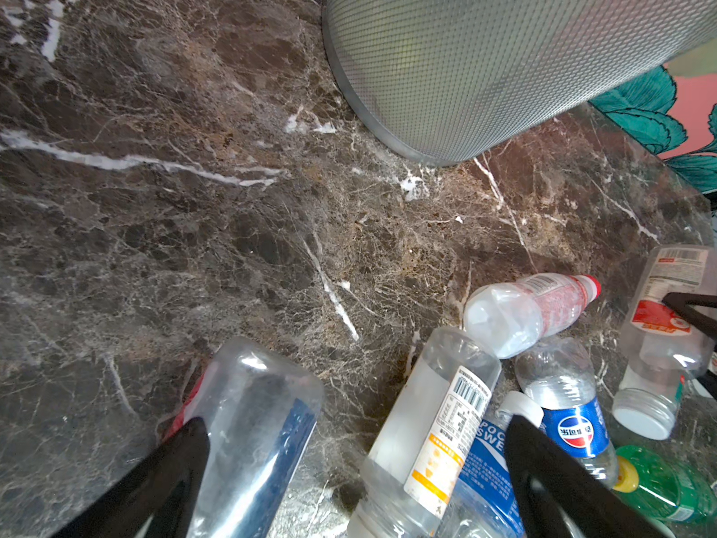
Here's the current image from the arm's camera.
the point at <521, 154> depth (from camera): 36.7 centimeters
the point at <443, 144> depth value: 25.4 centimeters
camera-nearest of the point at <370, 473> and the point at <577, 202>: the point at <370, 473>
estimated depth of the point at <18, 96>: 16.7 centimeters
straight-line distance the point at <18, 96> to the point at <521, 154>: 44.4 centimeters
